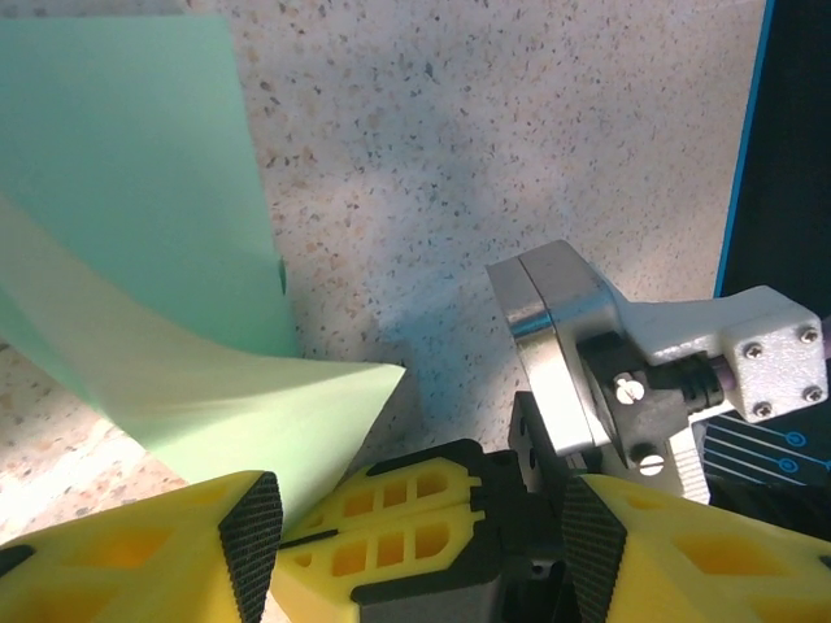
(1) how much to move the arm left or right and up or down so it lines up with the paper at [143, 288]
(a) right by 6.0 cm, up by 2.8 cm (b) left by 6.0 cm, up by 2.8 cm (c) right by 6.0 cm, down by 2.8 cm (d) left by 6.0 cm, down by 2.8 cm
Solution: b
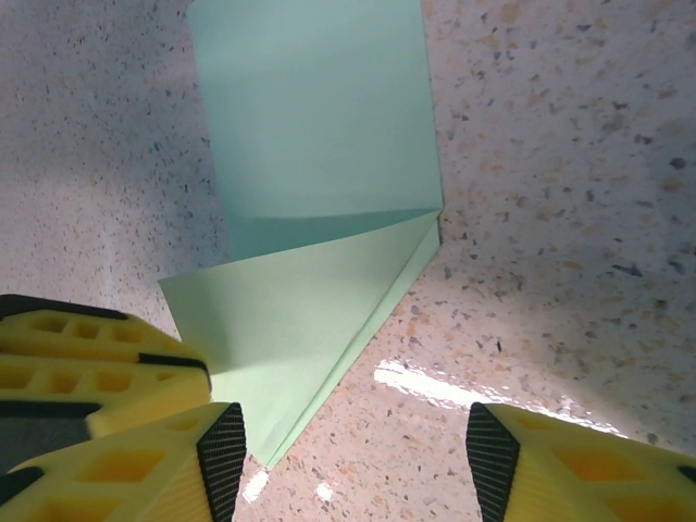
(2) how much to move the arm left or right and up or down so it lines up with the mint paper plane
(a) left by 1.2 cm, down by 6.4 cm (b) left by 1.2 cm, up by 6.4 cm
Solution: b
